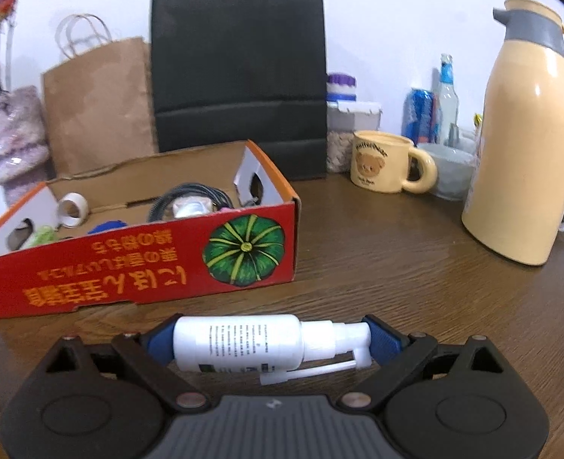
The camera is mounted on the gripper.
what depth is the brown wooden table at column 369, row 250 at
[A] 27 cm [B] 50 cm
A
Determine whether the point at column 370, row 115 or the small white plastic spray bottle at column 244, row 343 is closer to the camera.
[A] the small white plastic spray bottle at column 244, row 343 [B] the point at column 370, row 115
A
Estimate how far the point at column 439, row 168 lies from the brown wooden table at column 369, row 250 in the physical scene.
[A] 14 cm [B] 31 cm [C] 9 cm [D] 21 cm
D
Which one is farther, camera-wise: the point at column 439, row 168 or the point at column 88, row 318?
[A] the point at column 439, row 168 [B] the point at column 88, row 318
A
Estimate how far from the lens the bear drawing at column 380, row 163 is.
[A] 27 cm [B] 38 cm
B
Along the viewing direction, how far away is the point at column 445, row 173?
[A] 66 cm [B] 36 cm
B
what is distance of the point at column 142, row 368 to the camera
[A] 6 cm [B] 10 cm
A
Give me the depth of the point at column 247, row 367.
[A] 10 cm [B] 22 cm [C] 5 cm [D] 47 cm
A
